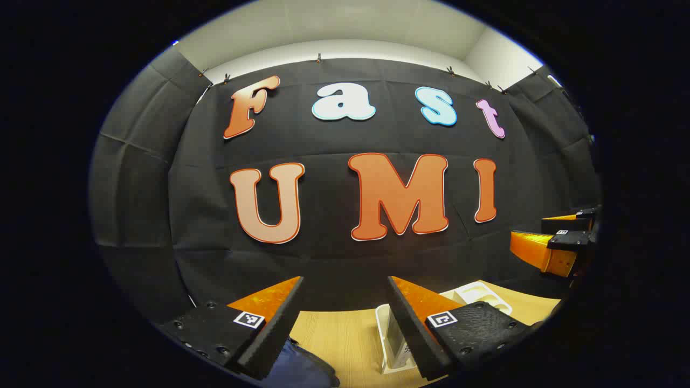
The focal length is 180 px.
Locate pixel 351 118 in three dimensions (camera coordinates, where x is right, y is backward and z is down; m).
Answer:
(0.032, -0.595, -0.340)

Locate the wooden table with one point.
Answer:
[345, 334]

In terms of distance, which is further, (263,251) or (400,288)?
(263,251)

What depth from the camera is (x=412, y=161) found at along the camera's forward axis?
55.9cm

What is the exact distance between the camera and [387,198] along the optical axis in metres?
0.568

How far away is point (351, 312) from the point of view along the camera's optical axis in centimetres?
59.8

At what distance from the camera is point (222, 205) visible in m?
0.585

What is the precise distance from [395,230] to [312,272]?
0.356m

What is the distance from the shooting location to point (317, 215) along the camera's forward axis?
23.20 inches

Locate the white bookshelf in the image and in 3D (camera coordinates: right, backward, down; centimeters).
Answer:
[383,325], at (10.9, -33.5, 39.4)

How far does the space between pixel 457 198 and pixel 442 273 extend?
369 mm

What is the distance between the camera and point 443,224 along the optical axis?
1.876 ft

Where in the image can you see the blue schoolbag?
(302, 368)

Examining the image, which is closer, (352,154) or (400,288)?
(400,288)

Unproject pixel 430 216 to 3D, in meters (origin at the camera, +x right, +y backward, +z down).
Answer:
(0.316, -0.563, 0.079)

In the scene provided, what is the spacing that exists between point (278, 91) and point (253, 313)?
844 mm

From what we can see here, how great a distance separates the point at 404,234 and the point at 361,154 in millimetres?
354

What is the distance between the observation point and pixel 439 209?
0.560 metres

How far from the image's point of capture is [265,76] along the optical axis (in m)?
0.600
